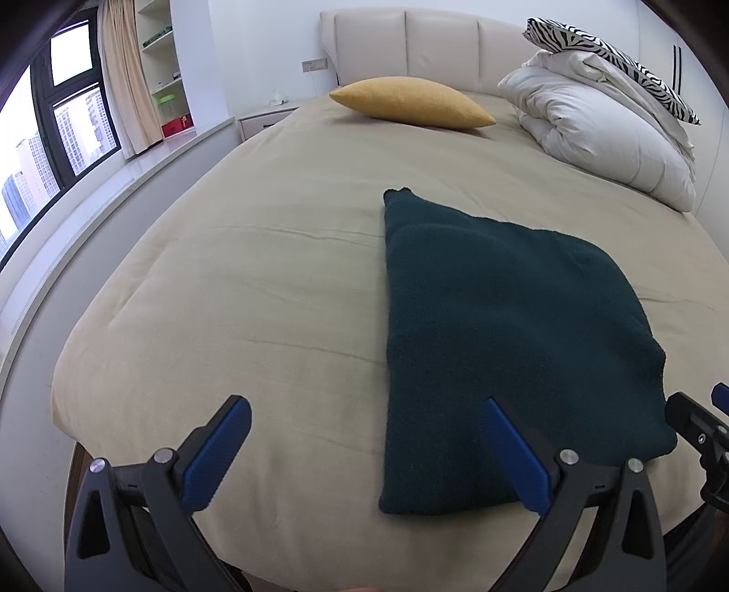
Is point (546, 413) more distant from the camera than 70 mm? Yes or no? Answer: yes
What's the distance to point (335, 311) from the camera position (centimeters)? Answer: 21.7 cm
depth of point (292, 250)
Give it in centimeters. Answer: 26.9 cm
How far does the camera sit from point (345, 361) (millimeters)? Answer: 190 mm
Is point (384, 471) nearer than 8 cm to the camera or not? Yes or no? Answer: no
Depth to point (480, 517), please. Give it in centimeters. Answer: 12.1 cm
